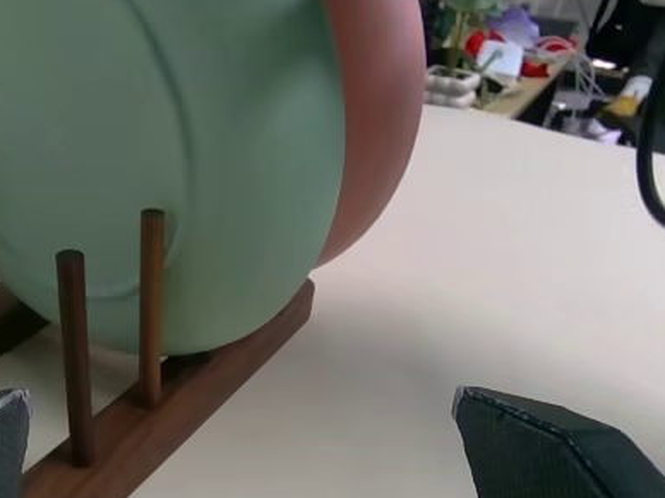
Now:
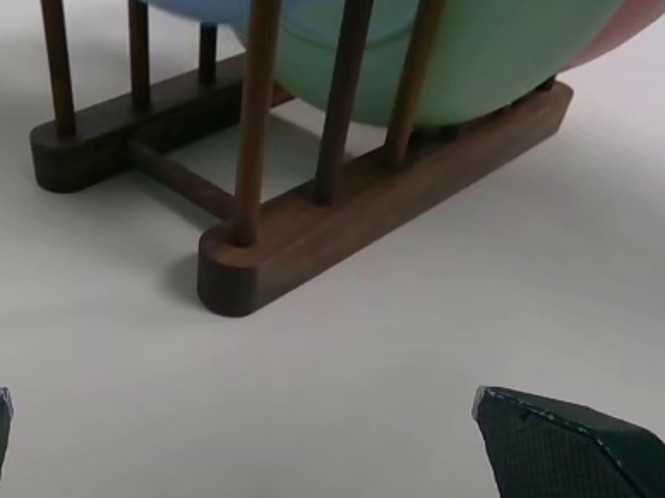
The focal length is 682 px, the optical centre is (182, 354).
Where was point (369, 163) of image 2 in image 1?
[127, 402]
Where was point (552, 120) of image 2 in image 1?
[301, 313]
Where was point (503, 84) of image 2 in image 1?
[235, 324]
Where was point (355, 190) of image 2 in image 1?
[115, 441]
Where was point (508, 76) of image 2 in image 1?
[237, 319]
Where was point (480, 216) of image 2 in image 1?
[244, 430]
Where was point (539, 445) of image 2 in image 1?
on the gripper
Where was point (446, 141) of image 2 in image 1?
[202, 363]
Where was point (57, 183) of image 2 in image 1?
out of view
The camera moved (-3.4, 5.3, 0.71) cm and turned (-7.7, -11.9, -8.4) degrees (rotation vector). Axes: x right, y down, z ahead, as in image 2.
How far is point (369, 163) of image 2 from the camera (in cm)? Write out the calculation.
Same point in image 1: (127, 402)
Lens distortion: small
With the camera's turn undone = (127, 402) rotated by (7.7, 11.9, 8.4) degrees = (269, 312)
Disparity in y = 312 − 163 = 149 px
Pixels from centre = 312 − 354 = -42 px
Depth = (focal length × move down − pixels from centre × move ahead) ÷ disparity = (682 × 5.3 − (-42) × 0.71) ÷ 149 = (3614.6 − (-29.82)) ÷ 149 = 3644.42 ÷ 149 = 24.5 cm
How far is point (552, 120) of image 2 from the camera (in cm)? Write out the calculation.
Same point in image 1: (301, 313)
Lens distortion: small
With the camera's turn undone = (301, 313) rotated by (7.7, 11.9, 8.4) degrees = (470, 245)
Disparity in y = 245 − 120 = 125 px
Pixels from centre = 245 − 354 = -109 px
Depth = (focal length × move down − pixels from centre × move ahead) ÷ disparity = (682 × 5.3 − (-109) × 0.71) ÷ 125 = (3614.6 − (-77.39)) ÷ 125 = 3691.99 ÷ 125 = 29.5 cm
